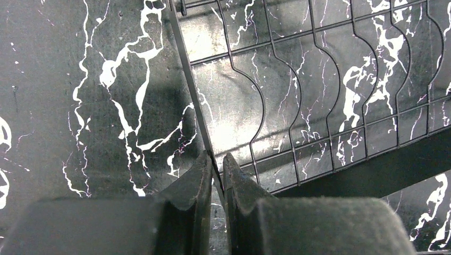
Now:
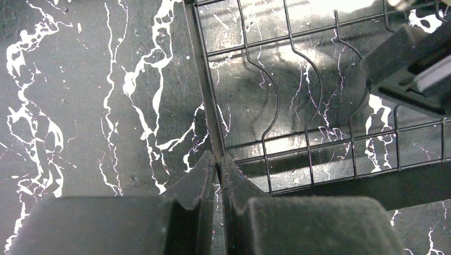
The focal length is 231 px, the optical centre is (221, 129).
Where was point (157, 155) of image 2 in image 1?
[137, 157]
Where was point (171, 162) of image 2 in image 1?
[153, 164]
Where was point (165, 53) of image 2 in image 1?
[154, 43]
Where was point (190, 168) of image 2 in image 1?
[174, 170]
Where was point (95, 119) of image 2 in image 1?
[60, 112]
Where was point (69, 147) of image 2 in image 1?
[20, 146]
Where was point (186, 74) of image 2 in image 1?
[177, 69]
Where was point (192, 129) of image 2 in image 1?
[179, 129]
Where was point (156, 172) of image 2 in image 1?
[135, 175]
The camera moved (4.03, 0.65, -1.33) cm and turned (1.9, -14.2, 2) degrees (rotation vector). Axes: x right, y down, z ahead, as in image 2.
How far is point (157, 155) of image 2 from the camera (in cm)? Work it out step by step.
In image 1: (137, 157)
Lens distortion: small
Without the rotation = (137, 157) rotated by (-1.9, 14.2, -2) degrees = (198, 165)
Parallax in x = 198 - 157 = 41 px
Pixels from centre = 198 - 221 = -23 px
Depth = (focal length * move right - pixels from centre * move ahead) / parallax = (231 * 4.03 - (-23) * (-1.33)) / 41 = (930.93 - 30.59) / 41 = 900.34 / 41 = 22.0 cm
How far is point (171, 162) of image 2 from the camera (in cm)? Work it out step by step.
In image 1: (153, 164)
Lens distortion: small
Without the rotation = (153, 164) rotated by (-1.9, 14.2, -2) degrees = (213, 172)
Parallax in x = 213 - 171 = 42 px
Pixels from centre = 213 - 221 = -8 px
Depth = (focal length * move right - pixels from centre * move ahead) / parallax = (231 * 4.03 - (-8) * (-1.33)) / 42 = (930.93 - 10.64) / 42 = 920.29 / 42 = 21.9 cm
